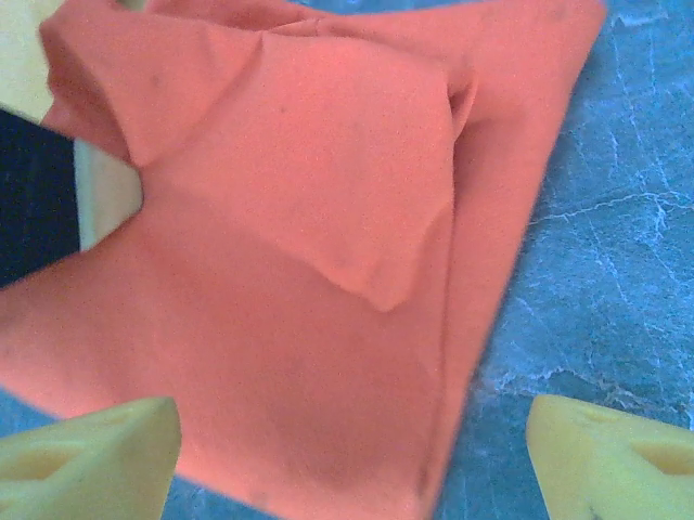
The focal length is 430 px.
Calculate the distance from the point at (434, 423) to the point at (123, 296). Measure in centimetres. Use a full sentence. The segment joining the point at (434, 423) and the point at (123, 296) has a length of 12.0 cm.
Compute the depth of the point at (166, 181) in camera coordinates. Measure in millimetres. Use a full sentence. In camera coordinates, the point at (166, 181) has a depth of 162 mm.
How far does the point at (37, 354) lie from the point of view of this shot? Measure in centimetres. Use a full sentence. In camera coordinates, the point at (37, 354) has a depth of 14.6 cm.
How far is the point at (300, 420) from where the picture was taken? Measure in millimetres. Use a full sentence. The camera sees the point at (300, 420) at a depth of 149 mm.
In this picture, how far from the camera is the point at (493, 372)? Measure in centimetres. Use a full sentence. Relative to the camera, the point at (493, 372) sits at a depth of 14.8 cm.
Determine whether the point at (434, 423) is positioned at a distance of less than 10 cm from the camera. no
